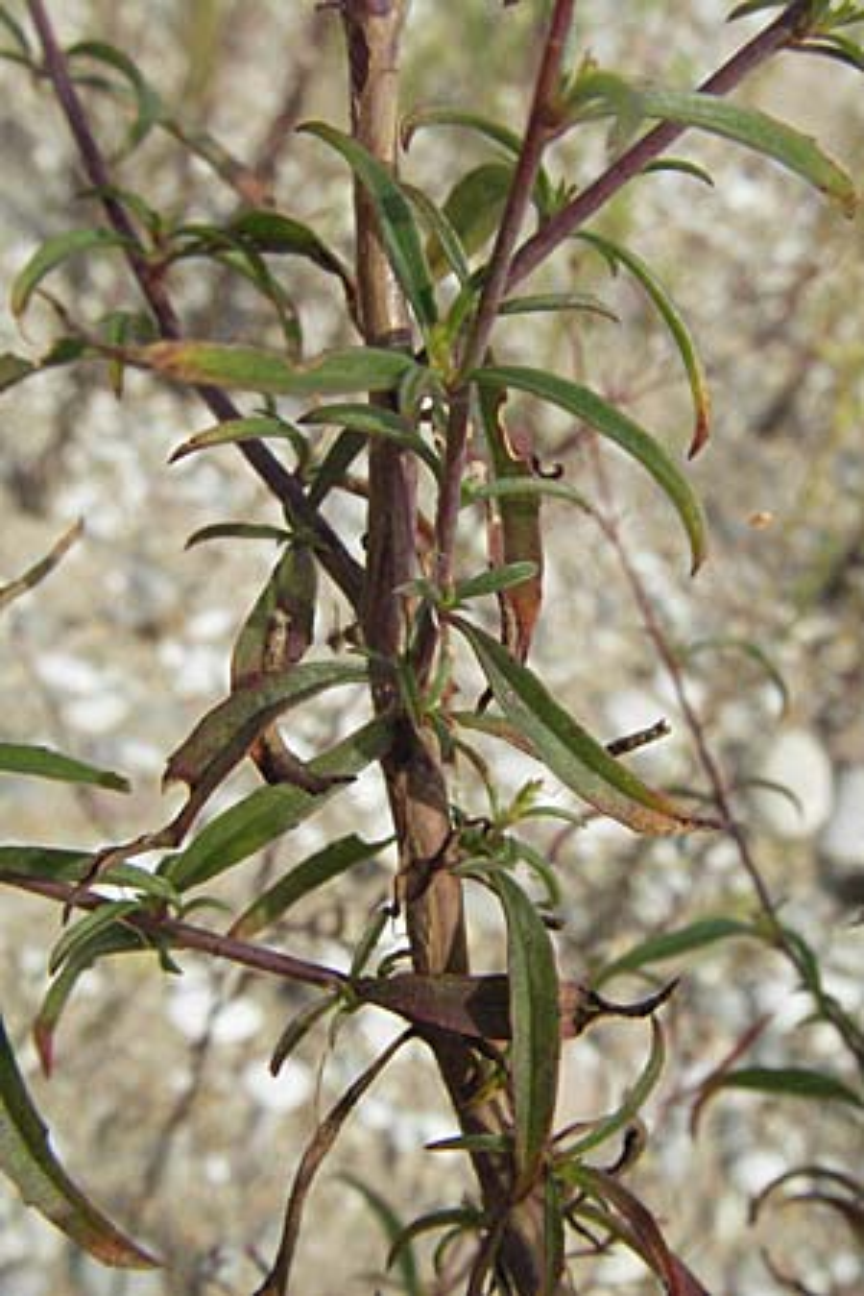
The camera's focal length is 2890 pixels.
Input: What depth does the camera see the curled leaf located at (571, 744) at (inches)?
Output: 14.1 inches
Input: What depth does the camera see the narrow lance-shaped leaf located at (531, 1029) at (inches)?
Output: 14.4 inches
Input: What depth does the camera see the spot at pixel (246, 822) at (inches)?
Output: 15.1 inches
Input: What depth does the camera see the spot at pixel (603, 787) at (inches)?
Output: 14.1 inches
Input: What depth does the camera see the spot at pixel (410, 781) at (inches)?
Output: 15.0 inches
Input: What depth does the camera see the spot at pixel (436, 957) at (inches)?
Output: 15.3 inches
